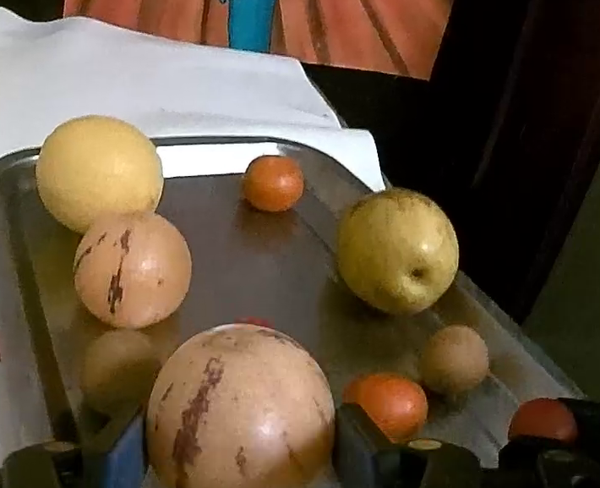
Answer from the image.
[request] Where along the depth axis is the surface at (194, 259), counting from the camera?
[reply] Roughly 28.3 cm from the viewpoint.
[request] how far behind the surface at (96, 156), depth-wise, is the surface at (322, 53)?
[reply] It's 68.3 cm farther away.
[request] Figure out whether the surface at (427, 56) or the surface at (268, 413) is nearer the camera.
[reply] The surface at (268, 413), it seems.
[request] Is the surface at (376, 13) less than 40 cm out from the lens? Yes or no?
[reply] no
[request] Depth of the surface at (317, 35) from the viewer?
[reply] The depth is 91.8 cm.
